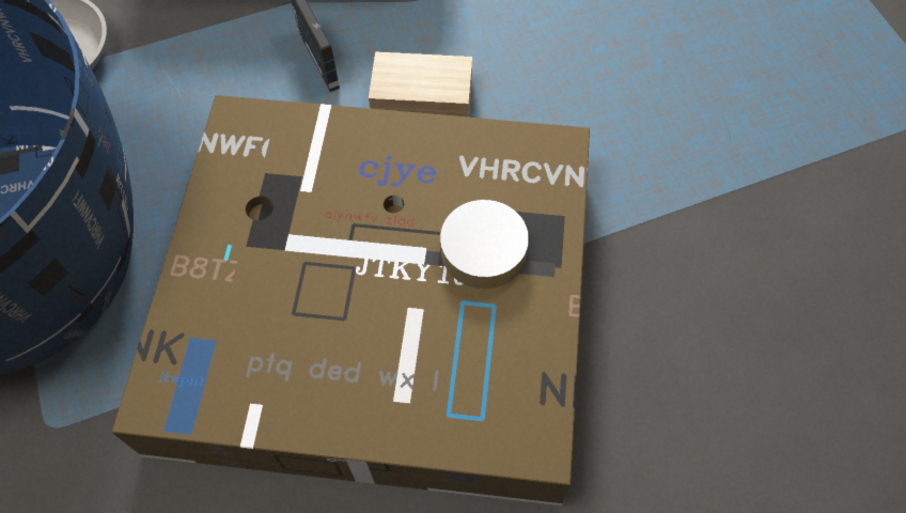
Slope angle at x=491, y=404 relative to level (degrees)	0
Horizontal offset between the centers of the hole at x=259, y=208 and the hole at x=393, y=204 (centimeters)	6.7
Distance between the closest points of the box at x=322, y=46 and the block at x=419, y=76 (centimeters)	2.2
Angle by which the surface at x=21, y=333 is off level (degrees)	80
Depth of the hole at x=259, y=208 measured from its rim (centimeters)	0.8
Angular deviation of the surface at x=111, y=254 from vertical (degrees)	12
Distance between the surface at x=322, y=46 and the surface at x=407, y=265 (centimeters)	14.7
